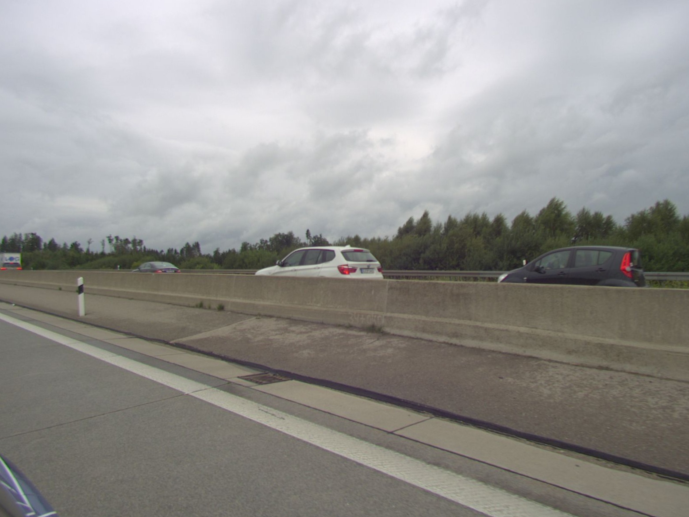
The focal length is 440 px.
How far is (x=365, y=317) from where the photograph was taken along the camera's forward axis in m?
7.89

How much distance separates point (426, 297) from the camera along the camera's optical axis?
279 inches

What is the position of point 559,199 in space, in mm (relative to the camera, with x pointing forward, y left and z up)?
(51178, -25404, 6744)

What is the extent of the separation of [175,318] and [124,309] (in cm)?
354

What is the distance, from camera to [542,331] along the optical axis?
18.5 feet

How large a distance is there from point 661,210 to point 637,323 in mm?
53408

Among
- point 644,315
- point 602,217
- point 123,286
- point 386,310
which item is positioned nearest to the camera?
point 644,315

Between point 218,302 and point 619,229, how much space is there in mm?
47402

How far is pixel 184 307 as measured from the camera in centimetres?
1256

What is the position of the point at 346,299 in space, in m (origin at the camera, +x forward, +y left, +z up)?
(8.35, -0.04, -0.74)

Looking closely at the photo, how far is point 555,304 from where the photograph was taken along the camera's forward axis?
5582 millimetres

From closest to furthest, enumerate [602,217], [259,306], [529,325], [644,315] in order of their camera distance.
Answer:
[644,315] < [529,325] < [259,306] < [602,217]

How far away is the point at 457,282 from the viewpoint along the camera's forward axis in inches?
266

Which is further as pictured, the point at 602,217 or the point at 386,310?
the point at 602,217

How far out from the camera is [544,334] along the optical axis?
5579 mm

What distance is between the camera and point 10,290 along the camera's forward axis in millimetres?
26723

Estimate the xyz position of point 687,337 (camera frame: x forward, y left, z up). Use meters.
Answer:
(4.54, -3.63, -0.81)

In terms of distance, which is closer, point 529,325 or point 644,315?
point 644,315

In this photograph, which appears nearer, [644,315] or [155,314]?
[644,315]

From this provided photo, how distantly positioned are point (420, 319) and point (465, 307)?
0.82 metres

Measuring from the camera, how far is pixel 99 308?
47.9 feet

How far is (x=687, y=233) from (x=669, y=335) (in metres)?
50.5

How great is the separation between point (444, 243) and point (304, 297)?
45756 mm
